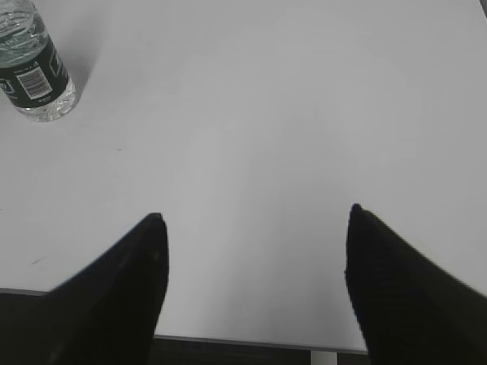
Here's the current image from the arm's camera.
- How far does the arm still need to advance before the fingertips are even with the bottle at <32, 68>?
- Approximately 26.2 cm.
- need to line the fingers up with the bottle at <32, 68>, which way, left or right?
- Left.
